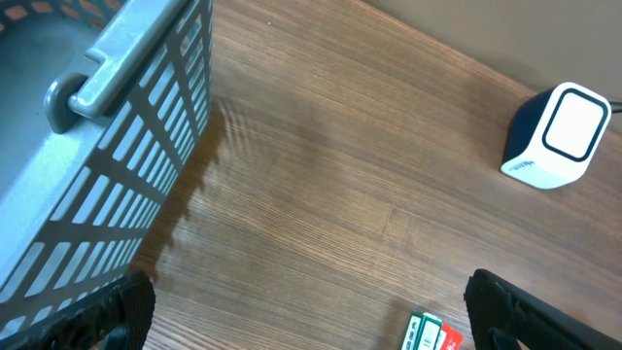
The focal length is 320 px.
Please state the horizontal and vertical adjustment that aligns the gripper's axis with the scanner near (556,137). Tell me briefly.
Go 317 mm to the right and 60 mm down.
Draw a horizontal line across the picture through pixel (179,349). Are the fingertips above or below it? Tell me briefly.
In the picture, the fingertips are above pixel (179,349).
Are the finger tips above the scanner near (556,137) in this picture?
No.
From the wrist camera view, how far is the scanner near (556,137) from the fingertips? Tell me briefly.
Roughly 450 mm.
